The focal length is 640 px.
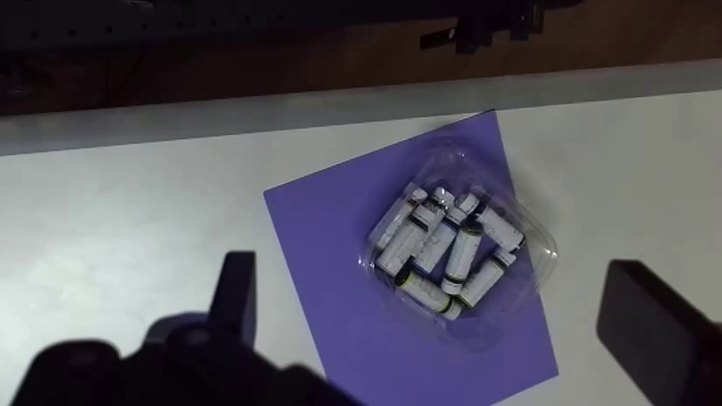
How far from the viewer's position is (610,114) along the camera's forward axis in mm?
734

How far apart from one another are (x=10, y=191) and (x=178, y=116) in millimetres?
168

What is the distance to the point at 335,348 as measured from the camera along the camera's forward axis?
68.6cm

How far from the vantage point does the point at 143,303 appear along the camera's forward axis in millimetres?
620

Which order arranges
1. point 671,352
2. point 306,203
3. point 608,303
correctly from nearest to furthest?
point 671,352 → point 608,303 → point 306,203

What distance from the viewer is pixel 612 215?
757 millimetres

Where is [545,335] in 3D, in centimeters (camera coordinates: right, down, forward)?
(21.2, 15.4, 76.0)

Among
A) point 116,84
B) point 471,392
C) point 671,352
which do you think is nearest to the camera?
point 671,352

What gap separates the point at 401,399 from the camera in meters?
0.72

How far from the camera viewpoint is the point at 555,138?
0.72 metres

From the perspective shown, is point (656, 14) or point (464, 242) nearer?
point (464, 242)

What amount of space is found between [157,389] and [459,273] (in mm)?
588

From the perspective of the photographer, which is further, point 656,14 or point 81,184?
point 656,14

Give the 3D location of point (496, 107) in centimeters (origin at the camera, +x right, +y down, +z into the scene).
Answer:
(14.3, -10.2, 69.5)

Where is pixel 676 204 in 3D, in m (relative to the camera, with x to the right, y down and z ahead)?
(0.366, 0.002, 0.780)

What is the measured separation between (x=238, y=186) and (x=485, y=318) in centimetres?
30.9

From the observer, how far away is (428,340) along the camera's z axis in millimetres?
717

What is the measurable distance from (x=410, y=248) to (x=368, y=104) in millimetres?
152

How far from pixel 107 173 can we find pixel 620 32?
1519 millimetres

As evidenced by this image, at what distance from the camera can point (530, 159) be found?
0.71 metres

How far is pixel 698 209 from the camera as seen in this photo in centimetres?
79.1

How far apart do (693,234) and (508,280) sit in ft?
0.82

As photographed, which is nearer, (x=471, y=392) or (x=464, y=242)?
(x=464, y=242)
